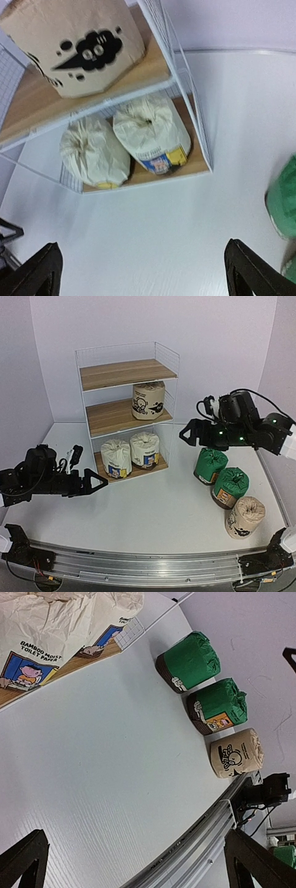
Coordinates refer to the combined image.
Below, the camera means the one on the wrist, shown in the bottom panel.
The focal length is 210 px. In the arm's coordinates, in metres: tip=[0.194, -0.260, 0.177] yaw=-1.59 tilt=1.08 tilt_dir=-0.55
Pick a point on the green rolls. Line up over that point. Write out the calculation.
Green rolls: pixel (189, 660)
Spot straight below the gripper: (35, 826)
Offset right in the image ~ 0.222 m
Offset up in the image ~ 0.327 m
Image right, in the arm's axes = (cos(yaw), sin(yaw)) = (cos(-1.59), sin(-1.59)) = (-0.019, -1.000)
Image up, in the arm's axes = (-sin(yaw), cos(yaw)) = (1.000, -0.019)
Move = offset right * image right + offset up * image up = 0.222 * (-0.019, -1.000) + 0.327 * (1.000, -0.019) = (0.323, -0.228) m
New position = tip + move = (0.194, -0.260) + (0.323, -0.228) = (0.517, -0.488) m
Length of the move = sqrt(0.323**2 + (-0.228)**2) = 0.395 m
Already lined up (within 0.02 m)? 0.395 >= 0.02, so no
